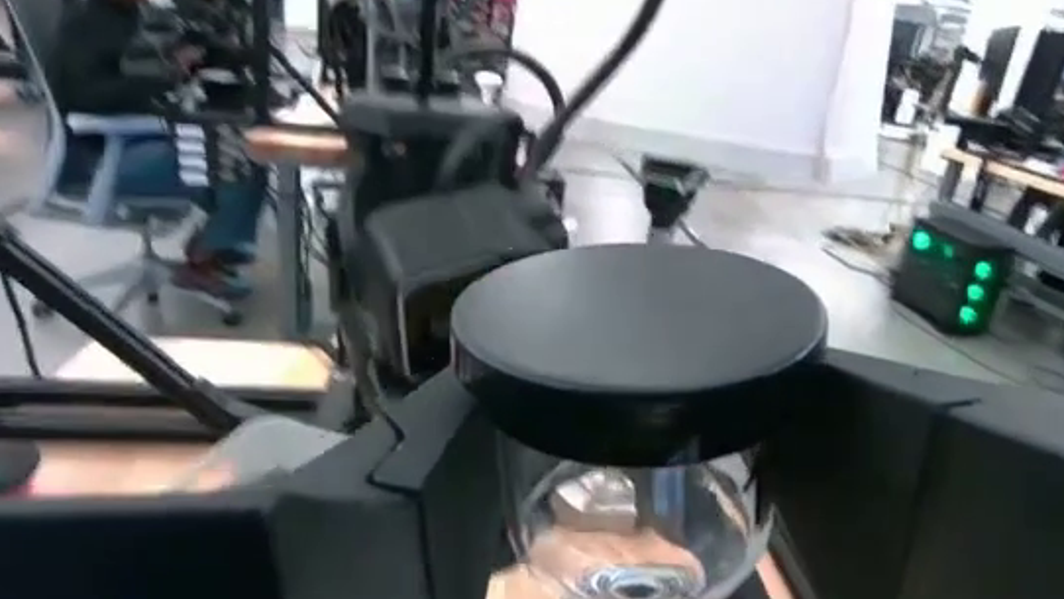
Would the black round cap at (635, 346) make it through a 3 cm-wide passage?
no

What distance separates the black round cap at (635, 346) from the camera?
about 3.1 in

